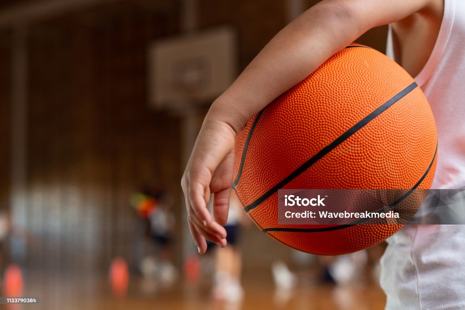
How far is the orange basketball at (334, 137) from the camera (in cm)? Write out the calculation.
Endpoints: (254, 224), (424, 95)
True size ≈ 21.0 cm
Size in pixels = √((424 − 254)² + (224 − 95)²) = 213 px
Focal length ≈ 1170 px
Distance = focal length × true size ÷ size in pixels = 1170 × 21.0 ÷ 213 = 115.4 cm
